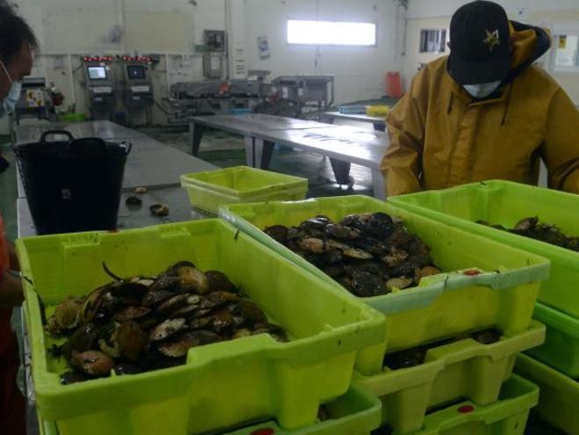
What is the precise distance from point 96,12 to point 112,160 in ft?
29.8

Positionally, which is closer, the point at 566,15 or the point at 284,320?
the point at 284,320

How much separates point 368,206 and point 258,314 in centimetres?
57

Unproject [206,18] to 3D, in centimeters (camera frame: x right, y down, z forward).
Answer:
(-153, -367, 1057)

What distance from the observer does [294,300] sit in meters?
0.98

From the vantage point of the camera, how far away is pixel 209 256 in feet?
4.41

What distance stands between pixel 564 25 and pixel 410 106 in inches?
331

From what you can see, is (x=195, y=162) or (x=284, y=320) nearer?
(x=284, y=320)

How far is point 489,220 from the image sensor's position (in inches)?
67.1

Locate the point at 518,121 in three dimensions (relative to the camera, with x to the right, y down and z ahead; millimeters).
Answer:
(765, -319, 1859)

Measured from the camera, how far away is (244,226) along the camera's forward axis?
1.26 m

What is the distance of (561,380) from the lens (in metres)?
1.08

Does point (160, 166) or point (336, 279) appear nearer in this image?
point (336, 279)

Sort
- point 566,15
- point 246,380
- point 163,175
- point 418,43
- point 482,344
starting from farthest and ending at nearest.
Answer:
point 418,43 → point 566,15 → point 163,175 → point 482,344 → point 246,380

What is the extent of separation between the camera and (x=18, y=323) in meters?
3.30

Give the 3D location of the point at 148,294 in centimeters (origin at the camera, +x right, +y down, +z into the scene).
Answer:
(-25, 14, 104)

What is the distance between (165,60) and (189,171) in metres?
7.40

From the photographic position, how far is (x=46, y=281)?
1.24m

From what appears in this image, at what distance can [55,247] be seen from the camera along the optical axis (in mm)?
1222

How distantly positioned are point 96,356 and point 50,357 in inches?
5.2

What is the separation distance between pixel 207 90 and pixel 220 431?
8.68 metres

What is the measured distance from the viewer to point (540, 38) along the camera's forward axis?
1.81 metres

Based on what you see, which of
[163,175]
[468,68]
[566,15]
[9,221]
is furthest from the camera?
[566,15]
